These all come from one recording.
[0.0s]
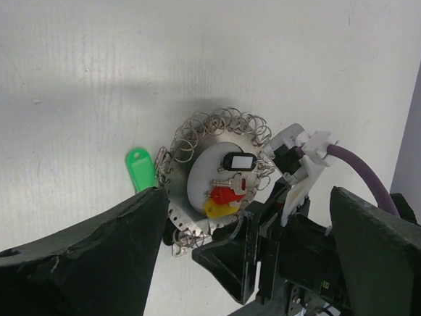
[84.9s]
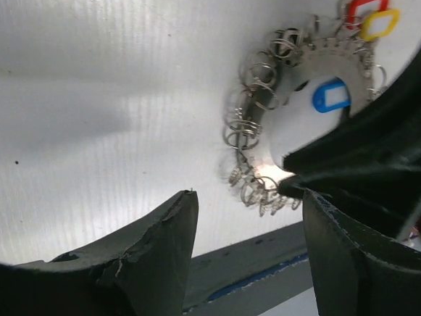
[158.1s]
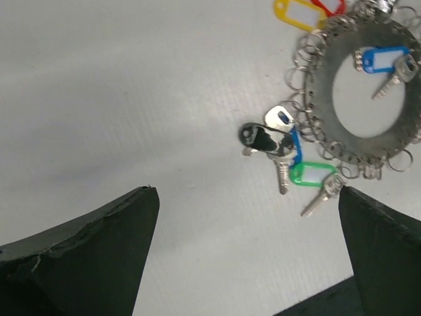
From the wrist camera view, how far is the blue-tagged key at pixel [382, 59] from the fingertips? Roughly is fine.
about 22 centimeters
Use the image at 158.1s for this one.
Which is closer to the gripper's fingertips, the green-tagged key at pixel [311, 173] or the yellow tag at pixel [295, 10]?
the green-tagged key
